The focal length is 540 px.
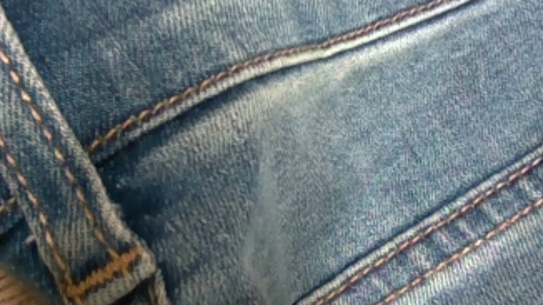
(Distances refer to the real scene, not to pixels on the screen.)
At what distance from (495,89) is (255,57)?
6.5 cm

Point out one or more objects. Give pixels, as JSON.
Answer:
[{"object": "waistband", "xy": [22, 134]}]

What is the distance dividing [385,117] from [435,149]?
0.58 inches

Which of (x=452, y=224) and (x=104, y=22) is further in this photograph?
(x=452, y=224)

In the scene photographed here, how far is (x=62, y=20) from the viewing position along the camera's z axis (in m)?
0.10

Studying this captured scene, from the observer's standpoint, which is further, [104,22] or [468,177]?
[468,177]

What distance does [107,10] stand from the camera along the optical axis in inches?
4.20

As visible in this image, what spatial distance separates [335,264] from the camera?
0.380 ft

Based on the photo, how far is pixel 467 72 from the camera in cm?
14.1

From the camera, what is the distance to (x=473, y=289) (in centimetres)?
12.3

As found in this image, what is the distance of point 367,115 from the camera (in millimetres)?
128

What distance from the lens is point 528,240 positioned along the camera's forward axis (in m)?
0.13

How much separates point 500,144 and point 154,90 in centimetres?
8.6

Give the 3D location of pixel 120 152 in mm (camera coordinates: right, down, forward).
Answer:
(-29, 0, 101)

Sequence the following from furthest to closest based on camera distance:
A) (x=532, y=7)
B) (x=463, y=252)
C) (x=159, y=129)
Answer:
(x=532, y=7) → (x=463, y=252) → (x=159, y=129)

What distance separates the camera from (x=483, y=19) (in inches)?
5.74

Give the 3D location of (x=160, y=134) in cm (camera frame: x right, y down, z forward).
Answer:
(-2.1, -0.3, 10.3)

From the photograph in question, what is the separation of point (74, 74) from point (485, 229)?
9.7 centimetres
